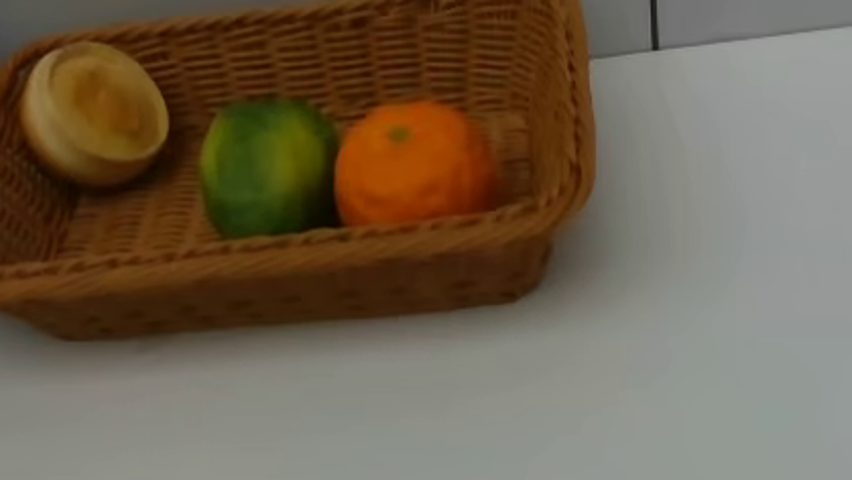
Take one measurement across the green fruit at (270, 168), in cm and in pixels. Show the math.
True size ≈ 6.0 cm
Edges: (200, 168), (334, 168)
Apparent size = 334 - 200 = 134 px
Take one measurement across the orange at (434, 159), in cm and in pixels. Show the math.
True size ≈ 7.0 cm
Edges: (335, 169), (493, 154)
Apparent size = √((493 - 335)² + (169 - 154)²) = 159 px
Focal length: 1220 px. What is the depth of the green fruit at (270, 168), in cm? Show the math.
Depth = focal length × true size / apparent size = 1220 × 6.0 / 134 = 54.6 cm
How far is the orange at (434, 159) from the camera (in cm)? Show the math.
Depth = focal length × true size / apparent size = 1220 × 7.0 / 159 = 53.7 cm
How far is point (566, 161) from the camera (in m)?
0.52
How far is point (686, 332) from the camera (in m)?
0.53
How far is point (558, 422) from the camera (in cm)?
50.5
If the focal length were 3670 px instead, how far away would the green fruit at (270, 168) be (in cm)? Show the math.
Depth = focal length × true size / apparent size = 3670 × 6.0 / 134 = 164.3 cm
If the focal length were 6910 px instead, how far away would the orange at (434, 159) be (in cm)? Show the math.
Depth = focal length × true size / apparent size = 6910 × 7.0 / 159 = 304.2 cm
